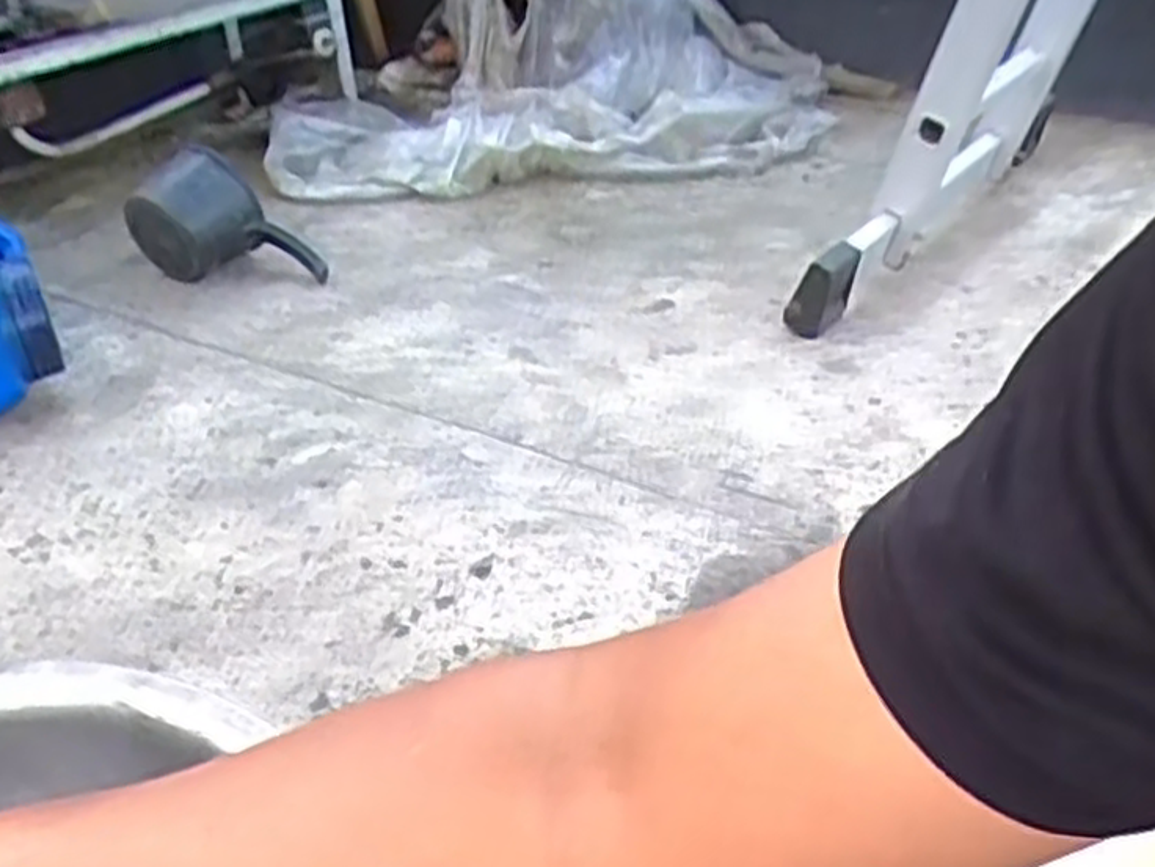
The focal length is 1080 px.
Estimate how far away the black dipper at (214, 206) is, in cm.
129.9
